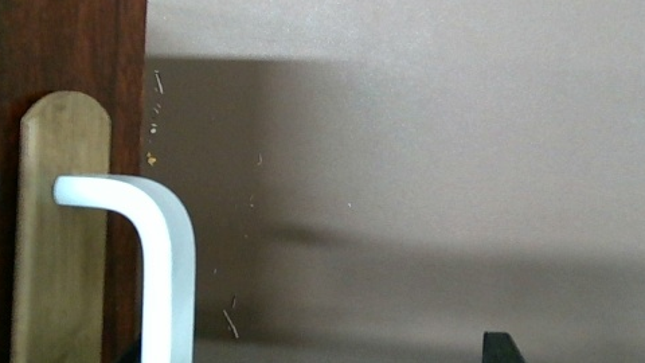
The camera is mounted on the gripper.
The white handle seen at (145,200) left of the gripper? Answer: yes
